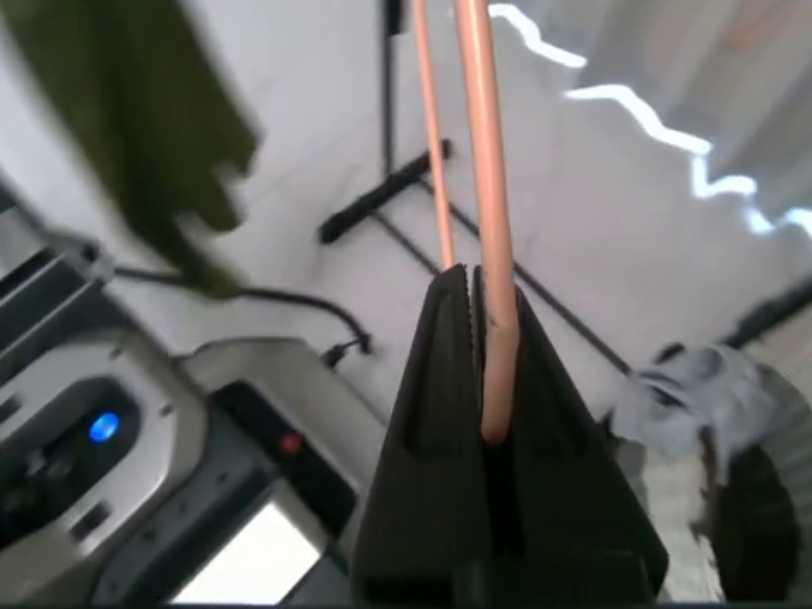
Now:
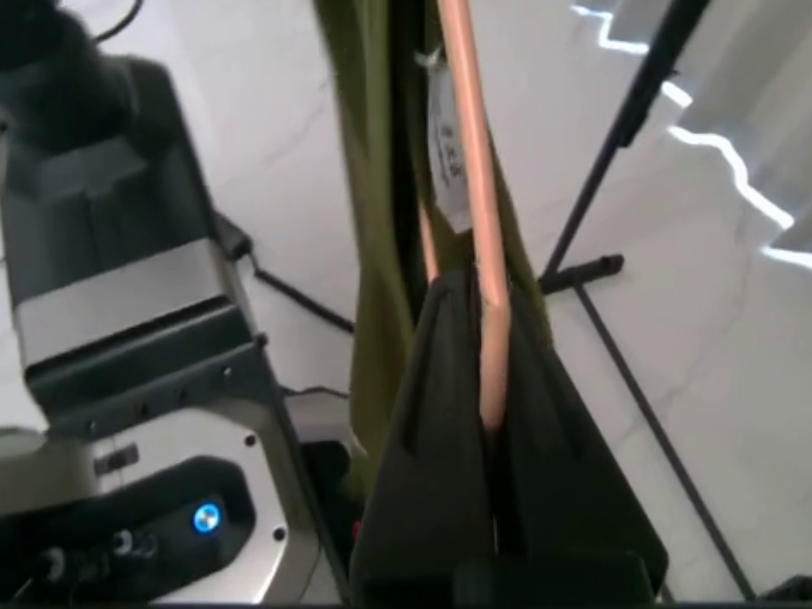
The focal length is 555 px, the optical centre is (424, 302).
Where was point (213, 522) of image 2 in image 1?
[109, 430]
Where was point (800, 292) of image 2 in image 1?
[607, 120]
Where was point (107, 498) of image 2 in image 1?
[9, 440]
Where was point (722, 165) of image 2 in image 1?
[511, 31]
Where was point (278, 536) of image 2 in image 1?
[165, 411]
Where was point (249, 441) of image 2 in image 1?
[115, 353]
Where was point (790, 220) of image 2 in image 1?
[582, 61]
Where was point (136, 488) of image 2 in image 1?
[31, 423]
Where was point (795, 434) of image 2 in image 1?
[635, 238]
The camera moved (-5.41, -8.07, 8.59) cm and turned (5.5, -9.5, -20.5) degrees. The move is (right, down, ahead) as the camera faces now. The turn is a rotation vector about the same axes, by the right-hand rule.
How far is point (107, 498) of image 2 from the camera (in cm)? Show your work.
In image 1: (9, 440)
Lens distortion: small
Without the rotation = (9, 440) rotated by (-5.5, 9.5, 20.5) degrees = (104, 353)
Shift in y = 353 − 498 = -145 px
Pixels from centre = 353 − 302 = 51 px
Depth = (focal length × move down − pixels from centre × move ahead) ÷ shift = (555 × (-8.07) − 51 × 8.59) ÷ (-145) = (-4478.85 − 438.09) ÷ (-145) = -4916.94 ÷ (-145) = 33.9 cm
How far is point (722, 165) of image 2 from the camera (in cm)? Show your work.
In image 1: (511, 31)
Lens distortion: small
Without the rotation = (511, 31) rotated by (-5.5, 9.5, 20.5) degrees = (685, 145)
Shift in x = 685 − 722 = -37 px
Pixels from centre = 685 − 424 = 261 px
Depth = (focal length × move right − pixels from centre × move ahead) ÷ shift = (555 × (-5.41) − 261 × 8.59) ÷ (-37) = (-3002.55 − 2241.99) ÷ (-37) = -5244.54 ÷ (-37) = 141.7 cm
